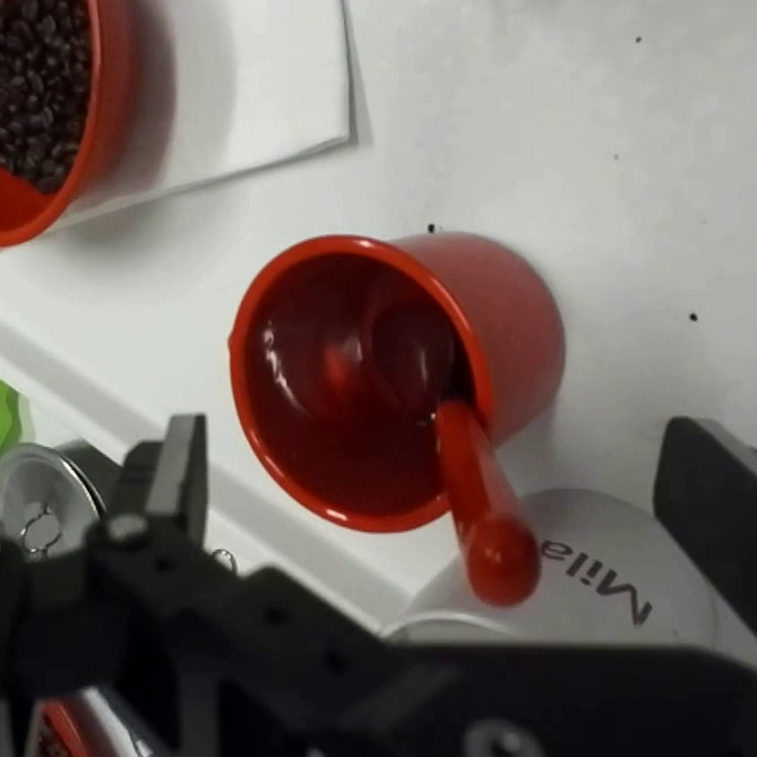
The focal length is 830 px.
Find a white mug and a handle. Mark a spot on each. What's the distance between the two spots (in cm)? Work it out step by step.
White mug: pixel (620, 594), depth ≈ 23.6 cm
Handle: pixel (495, 538), depth ≈ 14.8 cm
Offset in the image plane ≈ 6.9 cm
Depth offset = 23.6 − 14.8 = 8.8 cm
Straight-line distance = √(offset in the image plane² + depth offset²) = √(6.9² + 8.8²) = 11.2 cm
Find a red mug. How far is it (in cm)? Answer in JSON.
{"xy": [394, 334], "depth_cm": 30.3}
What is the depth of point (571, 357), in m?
0.283
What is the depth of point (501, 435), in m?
0.239
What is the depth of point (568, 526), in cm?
26.4
